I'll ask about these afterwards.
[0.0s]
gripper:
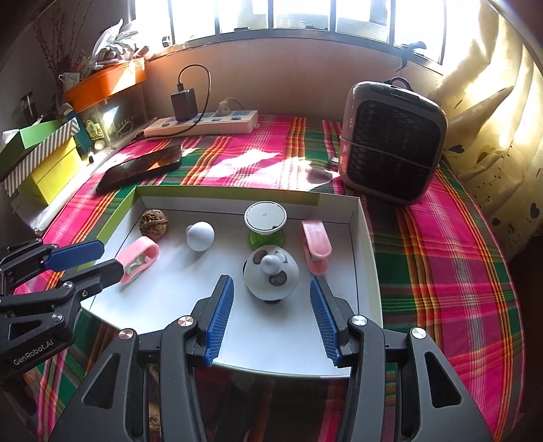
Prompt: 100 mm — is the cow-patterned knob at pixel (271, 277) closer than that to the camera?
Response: No.

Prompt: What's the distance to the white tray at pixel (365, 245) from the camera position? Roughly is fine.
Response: 152 mm.

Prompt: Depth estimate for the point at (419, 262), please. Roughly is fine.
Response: 169 mm.

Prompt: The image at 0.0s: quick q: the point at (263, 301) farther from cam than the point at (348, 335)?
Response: Yes.

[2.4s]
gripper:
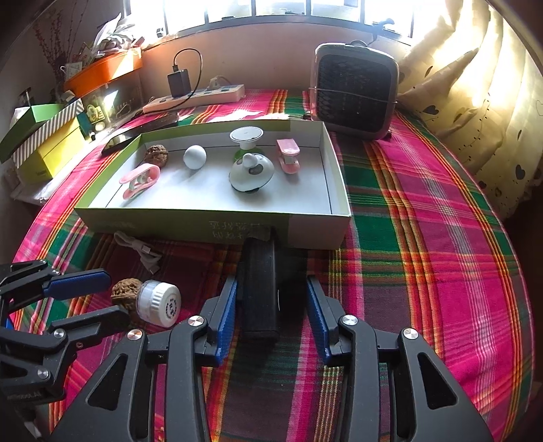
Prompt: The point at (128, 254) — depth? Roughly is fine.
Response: 148 mm.

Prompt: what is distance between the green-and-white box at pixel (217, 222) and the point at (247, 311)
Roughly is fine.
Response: 59 mm.

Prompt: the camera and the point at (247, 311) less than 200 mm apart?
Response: Yes.

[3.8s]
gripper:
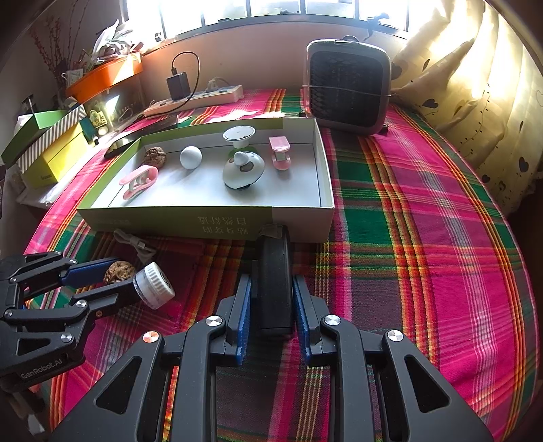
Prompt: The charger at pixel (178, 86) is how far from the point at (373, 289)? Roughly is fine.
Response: 534 mm.

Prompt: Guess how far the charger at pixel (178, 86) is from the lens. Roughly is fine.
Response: 376 mm.

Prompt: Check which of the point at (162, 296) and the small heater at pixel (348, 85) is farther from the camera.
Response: The small heater at pixel (348, 85).

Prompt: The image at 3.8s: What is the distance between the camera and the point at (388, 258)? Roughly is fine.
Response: 134 mm.

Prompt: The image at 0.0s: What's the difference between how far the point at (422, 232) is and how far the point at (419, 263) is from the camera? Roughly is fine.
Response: 26 mm.

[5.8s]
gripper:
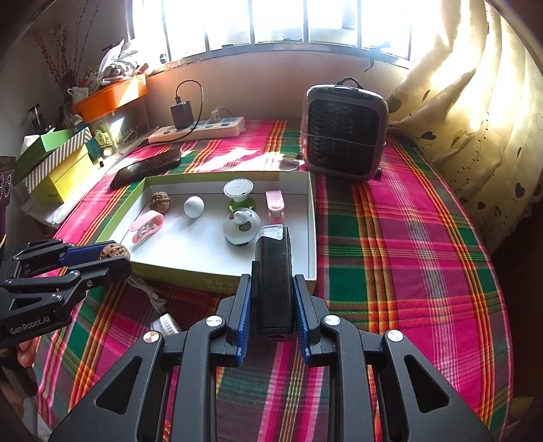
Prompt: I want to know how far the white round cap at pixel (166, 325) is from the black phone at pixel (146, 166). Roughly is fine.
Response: 331 mm.

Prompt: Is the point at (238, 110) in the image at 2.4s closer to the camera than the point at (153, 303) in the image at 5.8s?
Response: No.

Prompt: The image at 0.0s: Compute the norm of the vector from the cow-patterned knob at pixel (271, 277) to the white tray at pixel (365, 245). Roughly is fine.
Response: 77 mm.

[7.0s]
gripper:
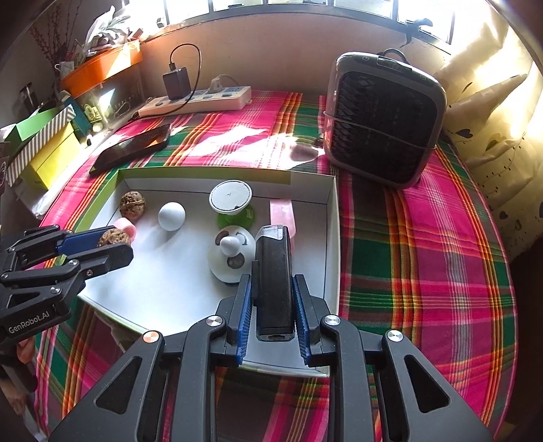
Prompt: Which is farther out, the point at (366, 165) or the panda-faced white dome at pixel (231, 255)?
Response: The point at (366, 165).

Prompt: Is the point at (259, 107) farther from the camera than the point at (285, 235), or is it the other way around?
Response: The point at (259, 107).

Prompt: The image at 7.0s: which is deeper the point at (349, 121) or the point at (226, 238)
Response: The point at (349, 121).

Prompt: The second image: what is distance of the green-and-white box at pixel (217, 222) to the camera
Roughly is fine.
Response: 130 mm.

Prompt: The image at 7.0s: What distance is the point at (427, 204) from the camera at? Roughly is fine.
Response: 193 mm.

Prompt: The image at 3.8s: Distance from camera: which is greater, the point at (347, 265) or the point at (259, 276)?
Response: The point at (347, 265).

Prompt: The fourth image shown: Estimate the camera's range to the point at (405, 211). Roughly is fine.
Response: 240 mm.

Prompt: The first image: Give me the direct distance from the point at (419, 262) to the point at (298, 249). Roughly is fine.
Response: 127 mm.

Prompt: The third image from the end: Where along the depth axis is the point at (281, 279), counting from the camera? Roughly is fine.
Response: 105 mm.

